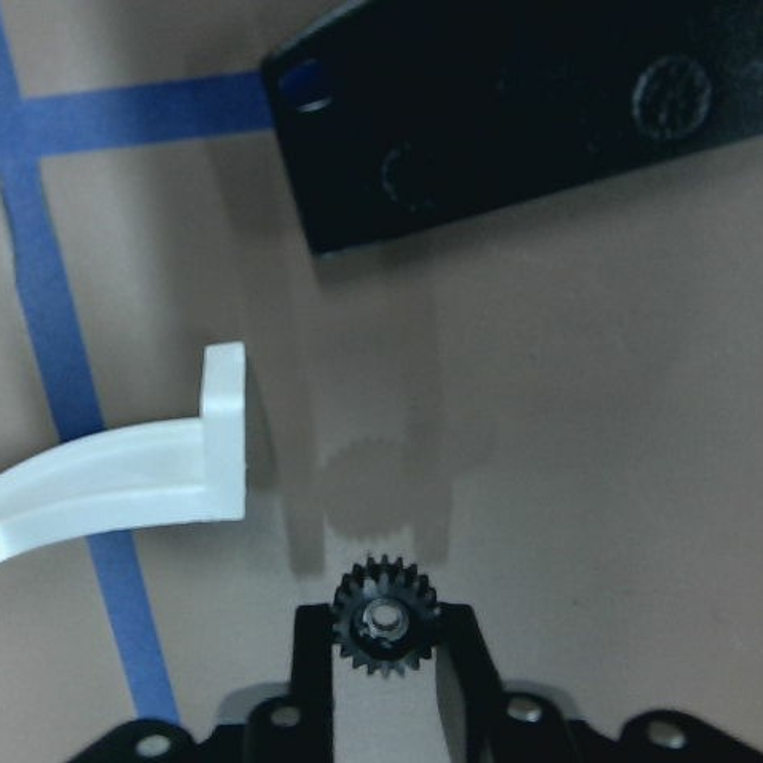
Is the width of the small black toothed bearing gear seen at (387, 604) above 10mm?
Yes.
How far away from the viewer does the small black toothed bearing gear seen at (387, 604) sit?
150mm.
